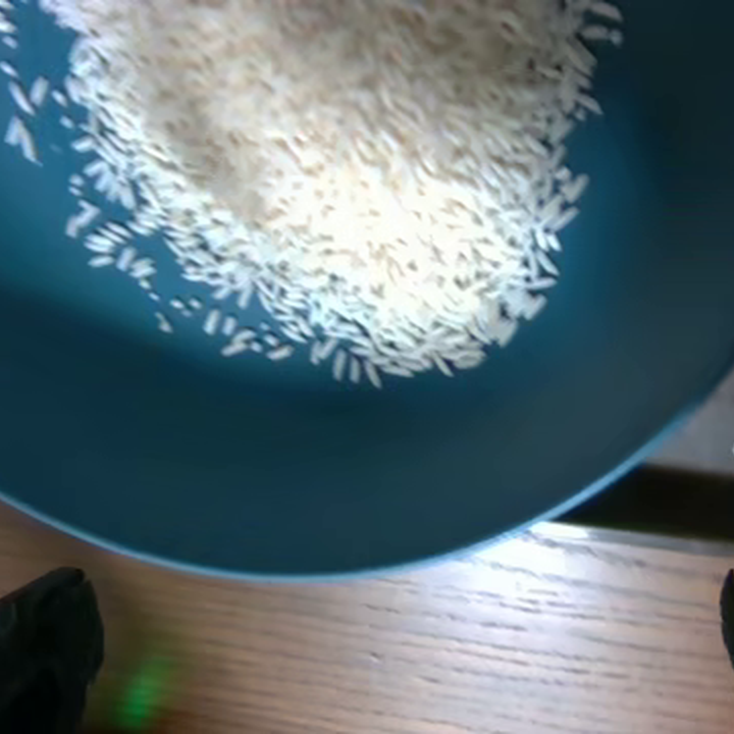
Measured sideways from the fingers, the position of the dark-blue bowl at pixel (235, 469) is 4.0 cm left.
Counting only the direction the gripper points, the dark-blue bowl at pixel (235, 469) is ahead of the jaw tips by 5.9 cm.
